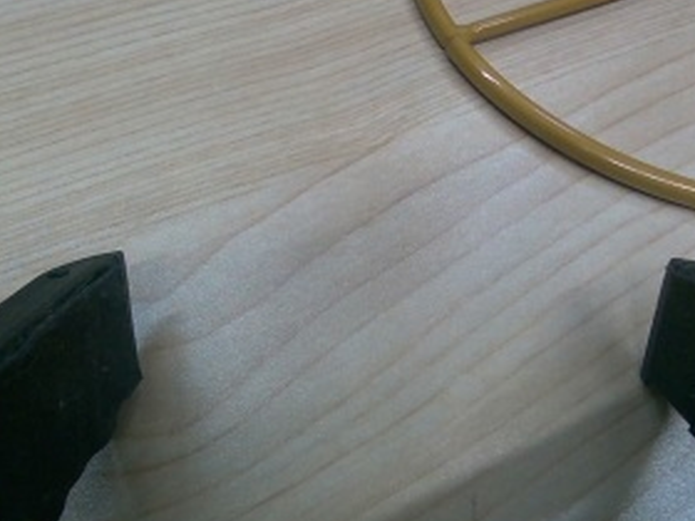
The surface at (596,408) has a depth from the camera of 98 millimeters.
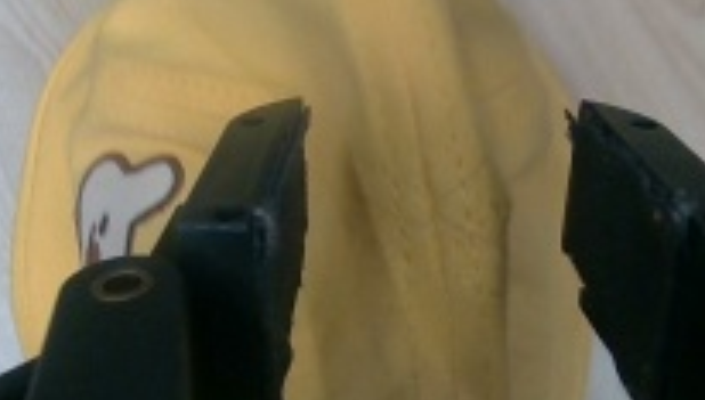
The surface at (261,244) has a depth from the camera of 74 millimeters.
